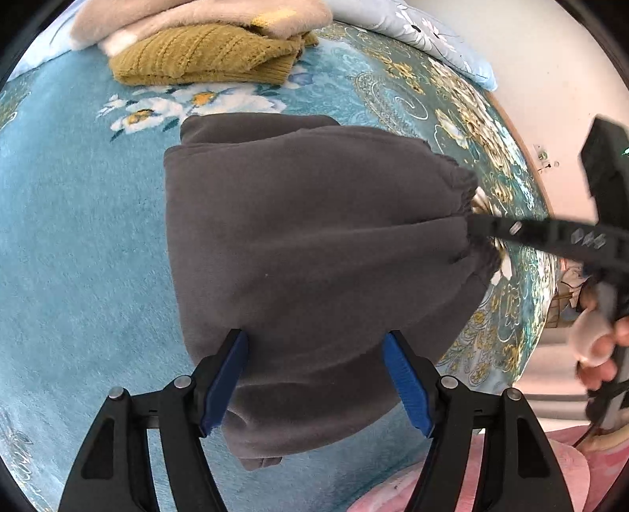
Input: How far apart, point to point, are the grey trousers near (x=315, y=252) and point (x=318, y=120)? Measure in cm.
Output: 10.0
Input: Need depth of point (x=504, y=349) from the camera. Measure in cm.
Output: 26.1
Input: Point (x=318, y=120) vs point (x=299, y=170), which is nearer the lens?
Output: point (x=299, y=170)
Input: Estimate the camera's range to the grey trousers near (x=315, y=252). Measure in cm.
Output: 11.7
